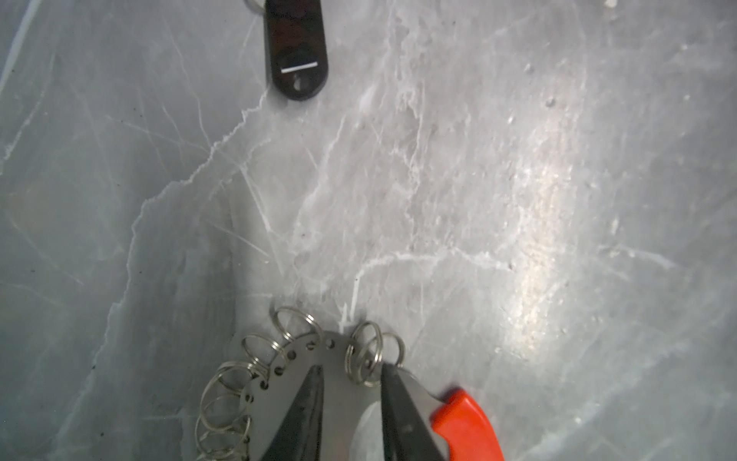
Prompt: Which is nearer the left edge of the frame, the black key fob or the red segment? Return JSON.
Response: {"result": "the black key fob"}

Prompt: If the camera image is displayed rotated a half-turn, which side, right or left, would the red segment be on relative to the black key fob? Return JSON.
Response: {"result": "left"}

